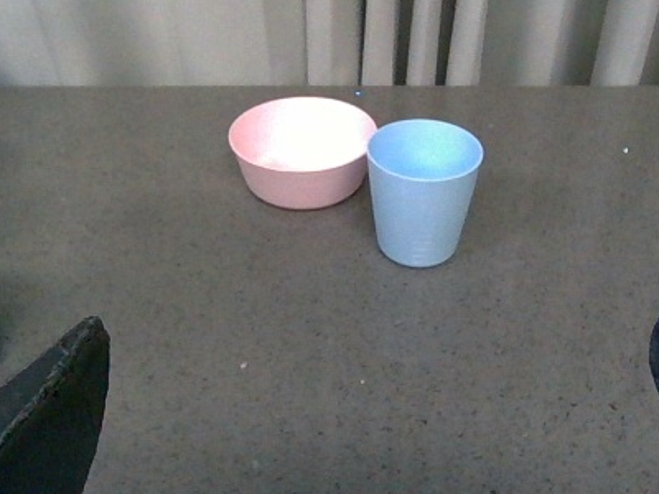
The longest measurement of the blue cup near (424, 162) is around 4.1 inches.
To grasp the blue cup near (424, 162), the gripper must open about 2.6 inches.
